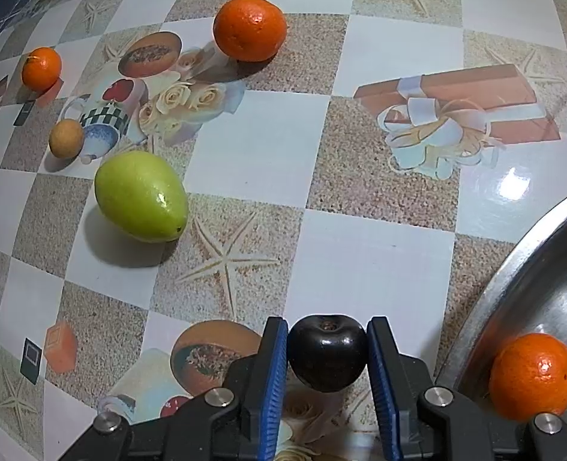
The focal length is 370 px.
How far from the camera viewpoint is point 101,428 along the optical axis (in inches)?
2.53

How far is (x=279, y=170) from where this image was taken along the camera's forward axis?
17.1cm

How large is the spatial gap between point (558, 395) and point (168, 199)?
0.170m

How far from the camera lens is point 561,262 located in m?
0.116

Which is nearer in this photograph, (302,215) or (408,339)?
(408,339)

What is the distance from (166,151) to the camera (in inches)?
7.55

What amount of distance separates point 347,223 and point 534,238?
78 mm

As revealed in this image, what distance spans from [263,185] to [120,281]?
0.292 feet

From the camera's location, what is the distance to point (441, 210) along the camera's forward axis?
0.485 ft

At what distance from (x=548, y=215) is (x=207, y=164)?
0.155 meters

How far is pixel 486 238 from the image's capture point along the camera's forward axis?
0.140 m

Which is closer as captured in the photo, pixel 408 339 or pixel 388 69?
pixel 408 339

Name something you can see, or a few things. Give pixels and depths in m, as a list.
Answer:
- green mango (140, 195): 0.149 m
- steel bowl (552, 218): 0.105 m

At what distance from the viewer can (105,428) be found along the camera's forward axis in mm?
65

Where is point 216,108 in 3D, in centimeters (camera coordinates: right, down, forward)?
(-3.7, -6.5, 19.0)

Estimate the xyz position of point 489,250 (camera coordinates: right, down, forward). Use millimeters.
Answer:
(87, 8, 138)

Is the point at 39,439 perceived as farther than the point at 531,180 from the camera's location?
Yes

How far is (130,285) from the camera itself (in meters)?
0.175
